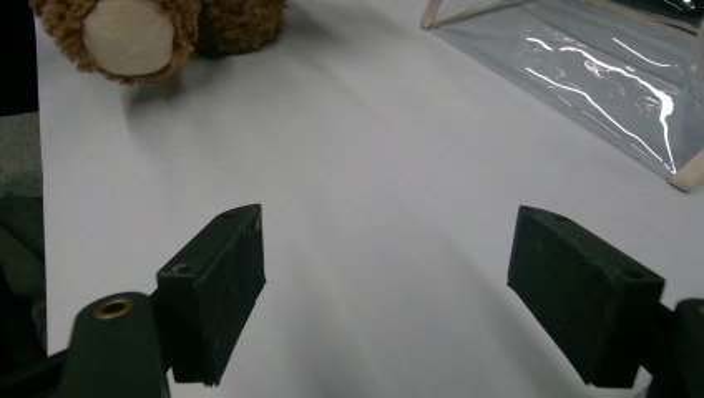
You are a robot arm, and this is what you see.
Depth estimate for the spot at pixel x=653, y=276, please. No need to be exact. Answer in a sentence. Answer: Its depth is about 7 cm.
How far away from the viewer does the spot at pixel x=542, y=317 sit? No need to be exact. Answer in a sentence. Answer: The camera is 9 cm from the spot at pixel x=542, y=317.
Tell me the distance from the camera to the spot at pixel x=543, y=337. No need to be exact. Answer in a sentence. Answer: I'd estimate 14 cm.
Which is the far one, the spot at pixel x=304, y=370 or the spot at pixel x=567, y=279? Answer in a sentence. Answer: I'd go with the spot at pixel x=304, y=370.
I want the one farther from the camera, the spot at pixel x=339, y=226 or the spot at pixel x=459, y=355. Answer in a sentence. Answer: The spot at pixel x=339, y=226 is the farther one.
